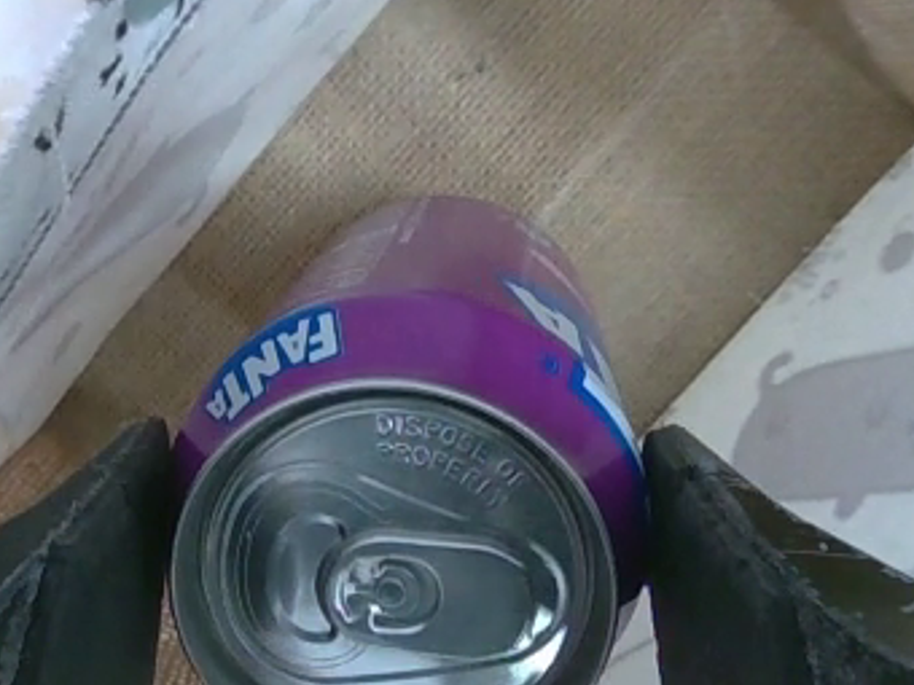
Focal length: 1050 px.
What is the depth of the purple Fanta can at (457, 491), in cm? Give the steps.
Actual span ≈ 5.4 cm
Edges: (189, 491), (643, 491)
Span in the image = 643 − 189 = 454 px
Depth = focal length × actual span ÷ span in the image = 1050 × 5.4 ÷ 454 = 12.5 cm
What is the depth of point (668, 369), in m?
0.260
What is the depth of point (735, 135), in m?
0.248
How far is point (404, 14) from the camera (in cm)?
23.9
